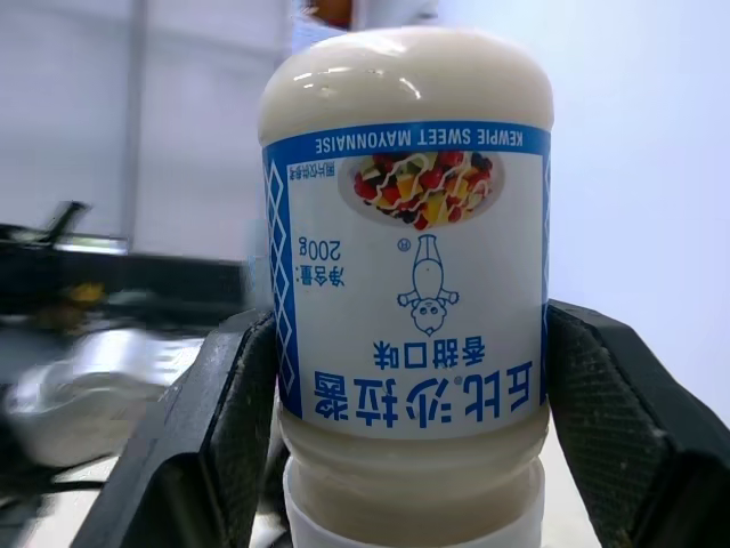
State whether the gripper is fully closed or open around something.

Open around something

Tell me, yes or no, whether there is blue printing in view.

Yes, there is.

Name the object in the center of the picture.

It is an upside-down bottle of Kewpie sweet mayonnaise.

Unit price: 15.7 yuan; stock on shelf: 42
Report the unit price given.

15.7 yuan

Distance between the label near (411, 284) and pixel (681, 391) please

4 cm.

